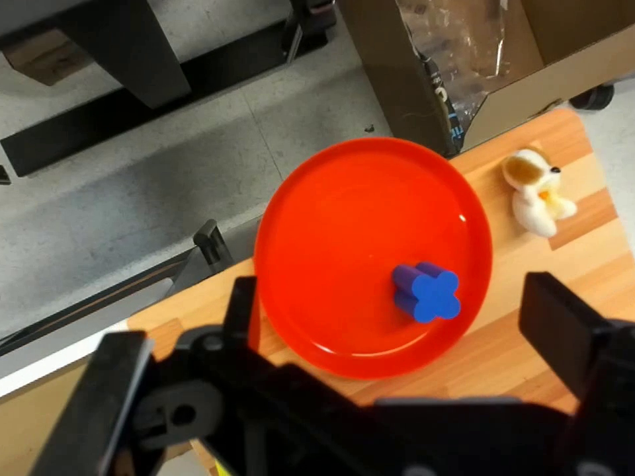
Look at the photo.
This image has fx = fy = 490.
**Nearer to camera: the point at (628, 110), or the point at (155, 388)?**
point at (155, 388)

**Tell me which of the point at (229, 225) and the point at (423, 202) sits nearer to the lens.**
point at (423, 202)

**I'm trying to figure out if the point at (106, 96) or the point at (298, 342) is closer to the camera. Which?**
point at (298, 342)

**Camera distance of the point at (626, 285), in centimeters? A rough figure will do. Digits only.**
41

**Estimate, in the real 3D scene, the distance from the point at (626, 285) to the point at (298, 342). I need it in centimeters. A rough figure will do. Digits only.**
28

